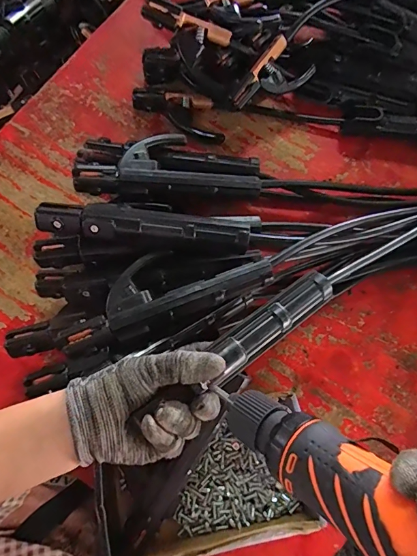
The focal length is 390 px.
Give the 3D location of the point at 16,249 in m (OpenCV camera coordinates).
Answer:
(-0.230, -0.035, 0.465)

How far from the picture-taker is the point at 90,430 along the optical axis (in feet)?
0.886

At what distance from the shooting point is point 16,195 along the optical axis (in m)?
0.486

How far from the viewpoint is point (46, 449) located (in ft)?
0.891

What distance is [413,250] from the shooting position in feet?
1.504

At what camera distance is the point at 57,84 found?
52.8 cm

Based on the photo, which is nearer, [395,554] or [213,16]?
[395,554]

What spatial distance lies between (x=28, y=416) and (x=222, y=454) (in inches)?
8.23

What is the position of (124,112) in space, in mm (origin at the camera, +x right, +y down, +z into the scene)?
(-113, -222, 519)

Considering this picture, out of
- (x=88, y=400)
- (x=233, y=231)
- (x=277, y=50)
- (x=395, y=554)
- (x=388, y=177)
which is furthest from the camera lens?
(x=388, y=177)

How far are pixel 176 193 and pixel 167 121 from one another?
0.159 m

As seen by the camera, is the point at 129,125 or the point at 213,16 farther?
the point at 129,125

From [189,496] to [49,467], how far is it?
17.5 cm

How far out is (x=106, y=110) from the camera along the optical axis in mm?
521

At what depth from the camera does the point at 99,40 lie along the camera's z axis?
1.792 ft

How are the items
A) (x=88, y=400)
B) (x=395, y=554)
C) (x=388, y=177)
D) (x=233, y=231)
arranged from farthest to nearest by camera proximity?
1. (x=388, y=177)
2. (x=233, y=231)
3. (x=88, y=400)
4. (x=395, y=554)

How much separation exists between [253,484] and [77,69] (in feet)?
1.857

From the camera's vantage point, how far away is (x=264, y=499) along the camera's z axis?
1.285 ft

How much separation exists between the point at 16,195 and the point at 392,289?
481 mm

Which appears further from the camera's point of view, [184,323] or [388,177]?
[388,177]

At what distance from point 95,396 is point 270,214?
0.308 meters

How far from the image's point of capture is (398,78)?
19.26 inches

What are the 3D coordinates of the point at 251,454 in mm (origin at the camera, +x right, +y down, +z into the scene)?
(44, 182, 401)
